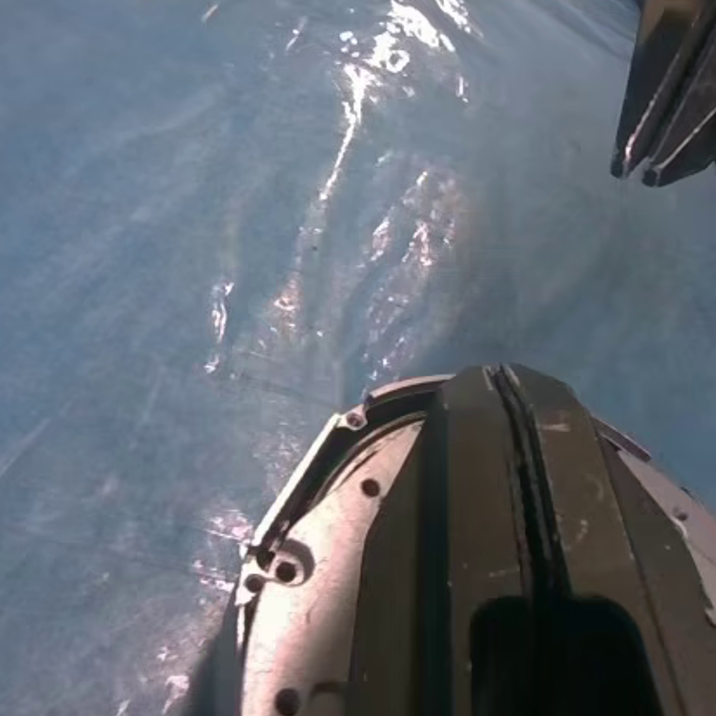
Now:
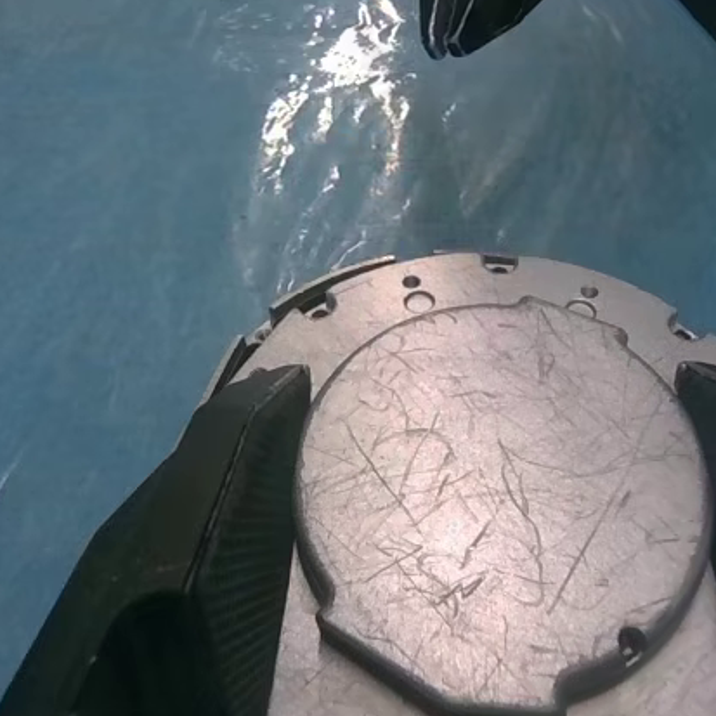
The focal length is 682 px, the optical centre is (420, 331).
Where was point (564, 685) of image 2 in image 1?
out of view
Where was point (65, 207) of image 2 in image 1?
[135, 169]
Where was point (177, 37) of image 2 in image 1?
[278, 35]
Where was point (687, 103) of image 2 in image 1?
out of view
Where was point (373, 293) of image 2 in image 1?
moved
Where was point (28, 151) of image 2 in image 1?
[108, 94]
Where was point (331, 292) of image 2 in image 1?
moved
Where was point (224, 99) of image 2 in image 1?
[313, 118]
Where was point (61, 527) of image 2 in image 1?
[69, 527]
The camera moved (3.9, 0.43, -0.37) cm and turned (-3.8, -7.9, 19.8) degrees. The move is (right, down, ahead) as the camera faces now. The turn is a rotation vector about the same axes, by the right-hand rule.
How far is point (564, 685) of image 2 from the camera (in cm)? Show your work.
Same point in image 1: out of view, so can't triangulate
Estimated depth ≈ 7.5 cm
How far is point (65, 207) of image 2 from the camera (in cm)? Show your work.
Same point in image 1: (135, 169)
Lens distortion: too large to triangulate
Estimated depth ≈ 19.8 cm
